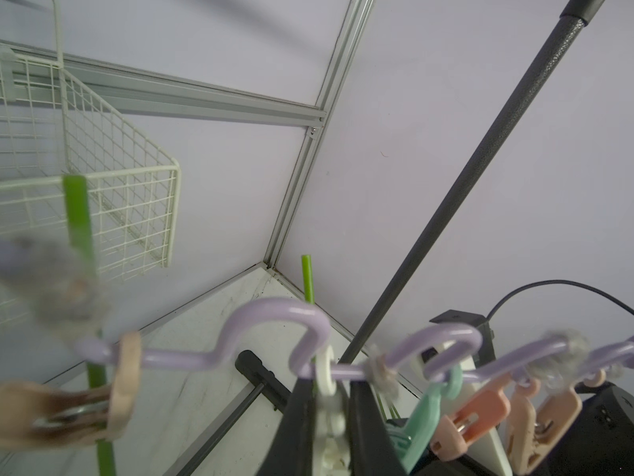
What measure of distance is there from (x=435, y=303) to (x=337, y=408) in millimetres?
572

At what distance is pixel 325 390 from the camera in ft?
0.264

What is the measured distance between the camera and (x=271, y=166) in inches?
22.31

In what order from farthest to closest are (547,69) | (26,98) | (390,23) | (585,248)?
(390,23), (585,248), (26,98), (547,69)

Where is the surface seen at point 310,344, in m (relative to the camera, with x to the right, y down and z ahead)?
(-0.002, 0.029, 0.079)

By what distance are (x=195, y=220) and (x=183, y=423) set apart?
29.3cm

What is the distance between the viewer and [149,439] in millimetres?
386

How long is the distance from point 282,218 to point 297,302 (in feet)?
2.118

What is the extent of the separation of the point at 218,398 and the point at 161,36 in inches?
18.65

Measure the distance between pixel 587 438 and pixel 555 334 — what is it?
12.3cm

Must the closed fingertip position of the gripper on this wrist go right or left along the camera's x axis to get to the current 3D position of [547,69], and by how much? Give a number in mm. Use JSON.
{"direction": "right", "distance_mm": 164}

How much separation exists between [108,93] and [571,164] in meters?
0.620

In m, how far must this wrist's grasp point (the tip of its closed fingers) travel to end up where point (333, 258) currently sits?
0.593

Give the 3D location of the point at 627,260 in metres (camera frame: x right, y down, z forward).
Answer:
(0.498, 0.034, 0.396)

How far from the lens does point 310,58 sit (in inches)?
18.90

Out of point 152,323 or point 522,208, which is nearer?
point 522,208

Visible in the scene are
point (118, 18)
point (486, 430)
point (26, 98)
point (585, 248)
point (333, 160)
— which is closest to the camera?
point (486, 430)

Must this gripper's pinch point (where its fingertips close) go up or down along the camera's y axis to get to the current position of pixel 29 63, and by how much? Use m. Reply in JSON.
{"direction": "up", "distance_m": 0.167}

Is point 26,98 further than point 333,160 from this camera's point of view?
No

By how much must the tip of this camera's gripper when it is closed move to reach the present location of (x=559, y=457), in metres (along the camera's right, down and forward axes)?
(0.150, 0.083, 0.068)

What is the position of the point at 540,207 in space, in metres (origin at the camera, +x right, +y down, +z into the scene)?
(0.386, -0.050, 0.435)

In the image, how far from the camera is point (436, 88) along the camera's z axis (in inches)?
18.50

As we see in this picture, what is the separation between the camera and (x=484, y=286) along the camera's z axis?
51.7 cm

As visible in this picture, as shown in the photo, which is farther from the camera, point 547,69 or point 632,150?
point 632,150

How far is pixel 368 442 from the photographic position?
64 mm

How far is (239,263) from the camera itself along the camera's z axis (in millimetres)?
674

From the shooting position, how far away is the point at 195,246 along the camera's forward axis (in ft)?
1.679
